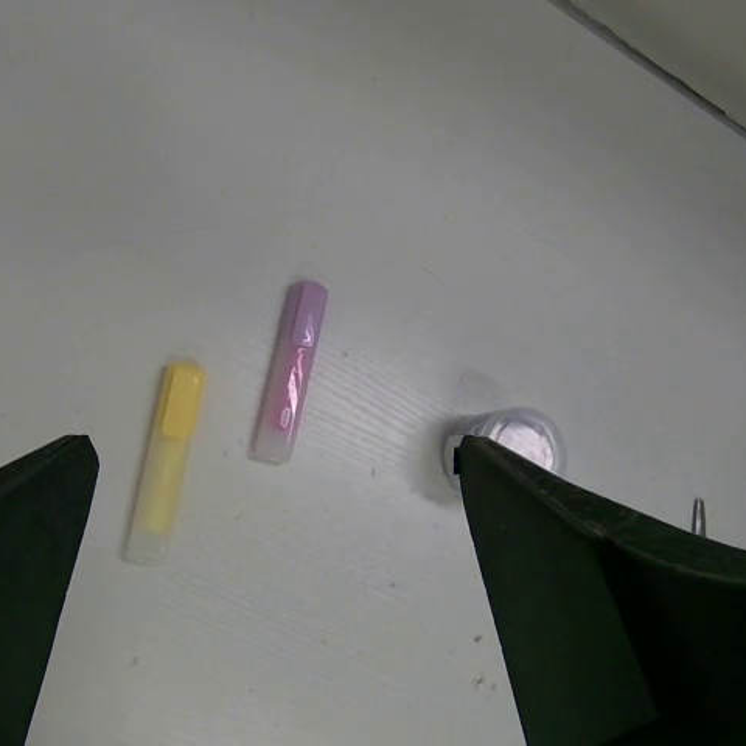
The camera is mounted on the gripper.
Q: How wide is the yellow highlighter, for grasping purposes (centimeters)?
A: 2.3cm
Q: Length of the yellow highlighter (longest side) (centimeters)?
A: 11.8cm
